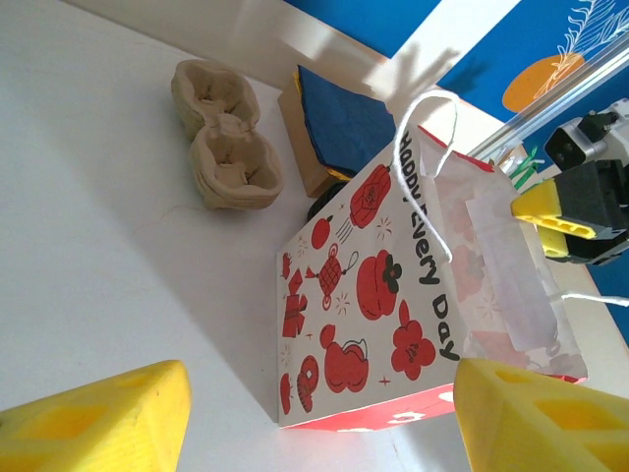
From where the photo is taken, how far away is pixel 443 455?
50.2cm

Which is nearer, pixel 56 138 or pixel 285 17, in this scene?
pixel 56 138

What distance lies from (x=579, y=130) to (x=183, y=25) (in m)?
0.560

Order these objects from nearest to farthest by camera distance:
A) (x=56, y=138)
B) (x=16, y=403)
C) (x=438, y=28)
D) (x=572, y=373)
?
(x=572, y=373)
(x=16, y=403)
(x=56, y=138)
(x=438, y=28)

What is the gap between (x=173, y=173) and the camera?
1.575ft

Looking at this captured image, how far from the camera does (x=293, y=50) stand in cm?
66.5

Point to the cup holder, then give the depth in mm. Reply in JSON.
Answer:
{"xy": [222, 138], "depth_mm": 468}

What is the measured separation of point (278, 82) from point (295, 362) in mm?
522

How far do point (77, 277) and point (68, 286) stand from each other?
0.037 ft

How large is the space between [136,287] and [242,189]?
5.99 inches

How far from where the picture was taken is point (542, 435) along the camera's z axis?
0.059 metres

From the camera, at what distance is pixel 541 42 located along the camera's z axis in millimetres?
730

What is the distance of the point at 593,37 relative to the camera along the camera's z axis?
73.9 centimetres

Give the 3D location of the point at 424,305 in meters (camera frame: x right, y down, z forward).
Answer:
(0.072, 0.046, 0.255)

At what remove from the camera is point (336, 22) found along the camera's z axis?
2.079 ft

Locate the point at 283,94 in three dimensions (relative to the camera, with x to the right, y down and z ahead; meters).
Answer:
(-0.054, -0.239, 0.657)

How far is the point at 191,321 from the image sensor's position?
0.404 metres

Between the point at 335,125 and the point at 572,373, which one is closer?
the point at 572,373
